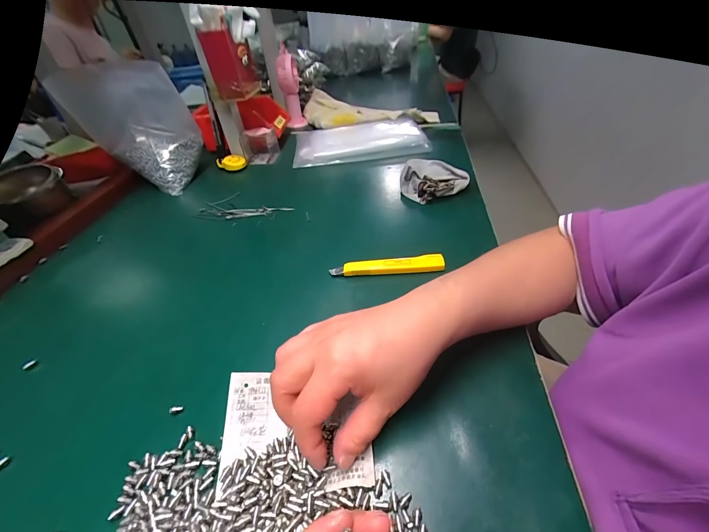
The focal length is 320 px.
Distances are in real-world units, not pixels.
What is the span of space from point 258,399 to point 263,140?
50.8cm

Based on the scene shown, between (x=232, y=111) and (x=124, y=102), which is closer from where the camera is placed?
(x=124, y=102)

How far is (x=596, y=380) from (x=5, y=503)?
44.1cm

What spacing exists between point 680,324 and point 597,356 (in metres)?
0.057

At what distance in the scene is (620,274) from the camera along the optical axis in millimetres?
251

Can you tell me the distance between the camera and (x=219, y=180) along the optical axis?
63.2 cm

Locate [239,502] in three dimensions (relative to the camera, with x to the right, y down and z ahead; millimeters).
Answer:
(-75, 154, 206)

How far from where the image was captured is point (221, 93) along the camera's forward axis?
0.558m

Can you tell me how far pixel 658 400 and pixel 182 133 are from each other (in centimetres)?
71.0

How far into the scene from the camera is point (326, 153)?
606 mm

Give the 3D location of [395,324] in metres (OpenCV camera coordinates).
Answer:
(0.028, 0.040, 0.219)

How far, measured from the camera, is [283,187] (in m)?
0.595

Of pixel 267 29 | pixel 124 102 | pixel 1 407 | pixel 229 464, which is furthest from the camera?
pixel 267 29

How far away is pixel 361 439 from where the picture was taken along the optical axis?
0.684 ft

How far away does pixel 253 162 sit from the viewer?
2.135 feet

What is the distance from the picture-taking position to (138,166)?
1.875 ft

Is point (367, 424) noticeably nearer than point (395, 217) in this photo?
Yes

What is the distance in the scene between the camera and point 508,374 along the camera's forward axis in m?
0.264

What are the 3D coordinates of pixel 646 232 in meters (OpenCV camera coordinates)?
(0.218, -0.025, 0.236)

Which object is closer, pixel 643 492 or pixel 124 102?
pixel 643 492

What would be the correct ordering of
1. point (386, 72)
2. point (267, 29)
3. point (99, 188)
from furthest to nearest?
point (386, 72), point (267, 29), point (99, 188)

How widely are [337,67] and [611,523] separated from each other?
5.883 ft
